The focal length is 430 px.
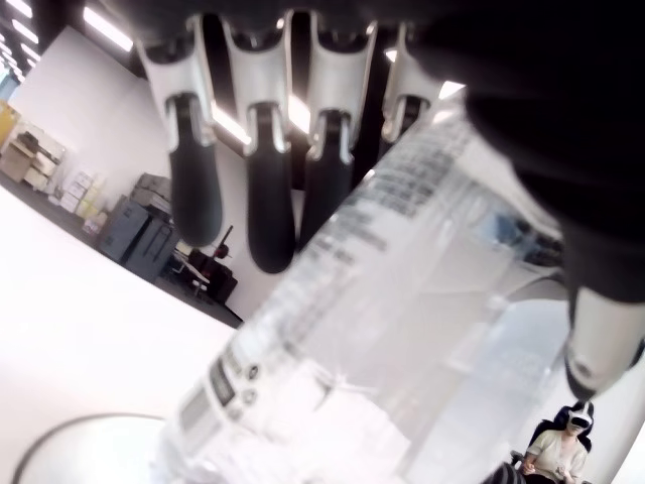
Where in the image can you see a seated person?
(556, 455)

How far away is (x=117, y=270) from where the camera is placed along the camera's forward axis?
1.768 feet

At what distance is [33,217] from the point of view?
0.461 metres

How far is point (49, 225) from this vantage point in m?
0.485

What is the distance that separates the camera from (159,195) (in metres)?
3.697
